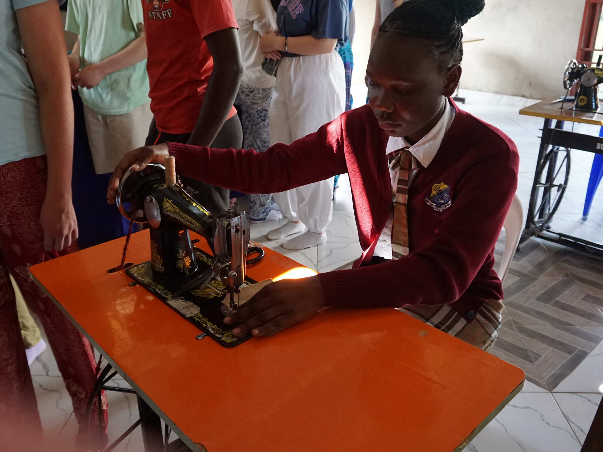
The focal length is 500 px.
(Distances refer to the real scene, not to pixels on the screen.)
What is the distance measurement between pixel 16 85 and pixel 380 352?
3.22ft

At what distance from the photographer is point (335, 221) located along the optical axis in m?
3.36

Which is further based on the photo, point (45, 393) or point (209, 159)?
point (45, 393)

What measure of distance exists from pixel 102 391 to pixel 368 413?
1067mm

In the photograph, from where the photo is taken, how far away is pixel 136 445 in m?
1.58

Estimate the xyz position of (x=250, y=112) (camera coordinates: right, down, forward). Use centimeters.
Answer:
(-30, -67, 293)

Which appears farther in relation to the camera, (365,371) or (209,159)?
(209,159)

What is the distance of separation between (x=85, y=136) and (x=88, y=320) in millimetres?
1738

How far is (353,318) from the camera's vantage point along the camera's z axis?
37.3 inches

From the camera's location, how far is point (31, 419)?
1408 millimetres

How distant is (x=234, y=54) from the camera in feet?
4.72

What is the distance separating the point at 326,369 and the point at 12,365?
981mm

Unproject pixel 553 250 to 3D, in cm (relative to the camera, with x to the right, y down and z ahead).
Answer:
(149, 14, 303)

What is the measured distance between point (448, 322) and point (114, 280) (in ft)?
2.57

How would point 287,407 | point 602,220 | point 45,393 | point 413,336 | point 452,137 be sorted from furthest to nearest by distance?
point 602,220, point 45,393, point 452,137, point 413,336, point 287,407

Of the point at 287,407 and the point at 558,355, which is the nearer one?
the point at 287,407

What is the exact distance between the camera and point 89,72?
1965 millimetres

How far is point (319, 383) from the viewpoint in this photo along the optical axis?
788mm

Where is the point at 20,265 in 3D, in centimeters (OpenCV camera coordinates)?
(-71, 10, 124)

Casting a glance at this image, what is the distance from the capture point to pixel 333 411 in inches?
28.9

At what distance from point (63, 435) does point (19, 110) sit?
1.08m

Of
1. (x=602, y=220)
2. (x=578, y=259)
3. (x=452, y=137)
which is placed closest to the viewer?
(x=452, y=137)

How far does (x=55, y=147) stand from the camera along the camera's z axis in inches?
46.1
